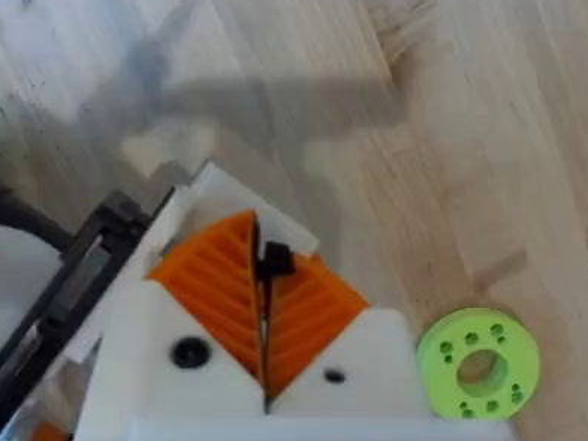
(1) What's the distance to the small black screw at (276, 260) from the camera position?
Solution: I'd say 177 millimeters.
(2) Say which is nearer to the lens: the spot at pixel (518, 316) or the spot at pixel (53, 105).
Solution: The nearer one is the spot at pixel (53, 105).
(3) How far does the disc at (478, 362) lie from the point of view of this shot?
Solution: Roughly 423 millimeters from the viewpoint.
